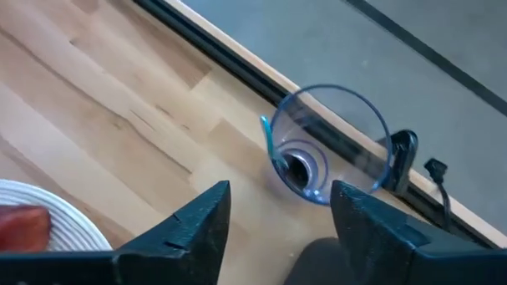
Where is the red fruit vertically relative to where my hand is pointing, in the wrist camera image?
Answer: Down: 9.6 cm.
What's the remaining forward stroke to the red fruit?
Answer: Approx. 12.0 cm.
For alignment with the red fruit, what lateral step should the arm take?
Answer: Left: 23.9 cm.
